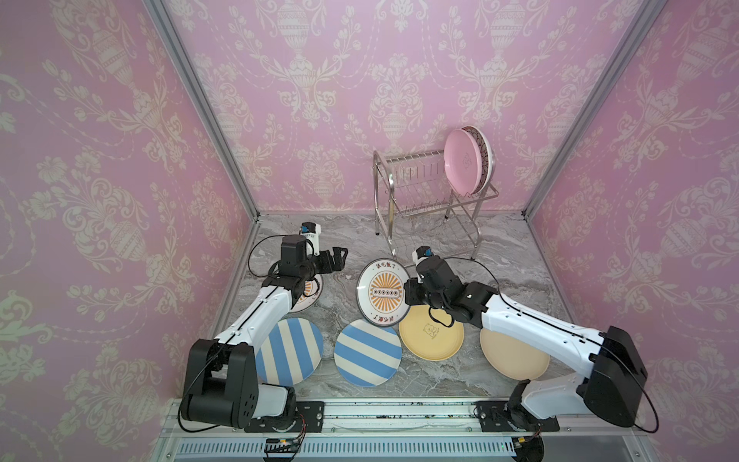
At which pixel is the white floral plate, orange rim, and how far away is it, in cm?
(487, 151), 76.7 cm
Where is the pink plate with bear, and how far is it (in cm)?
(458, 155), 88.9 cm
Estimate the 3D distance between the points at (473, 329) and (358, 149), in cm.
72.8
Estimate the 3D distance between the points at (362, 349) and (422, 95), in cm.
80.4
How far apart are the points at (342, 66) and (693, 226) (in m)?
0.942
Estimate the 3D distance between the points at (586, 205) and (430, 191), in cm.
53.3
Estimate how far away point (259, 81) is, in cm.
86.1
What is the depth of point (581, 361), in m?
0.436
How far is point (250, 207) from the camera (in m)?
1.226
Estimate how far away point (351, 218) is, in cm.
122.4
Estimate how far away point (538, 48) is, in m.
0.787
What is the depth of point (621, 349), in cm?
42.8
